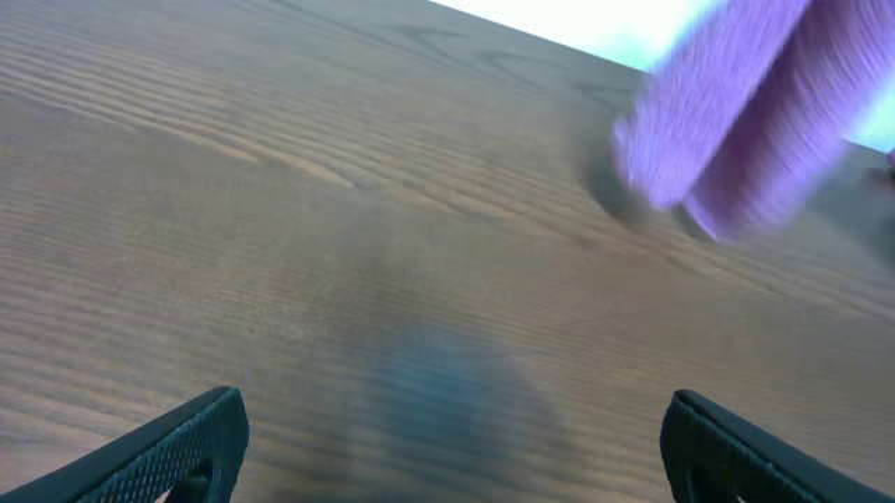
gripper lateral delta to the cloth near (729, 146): Right: 19.4 cm.
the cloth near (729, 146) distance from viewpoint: 31.2 cm.
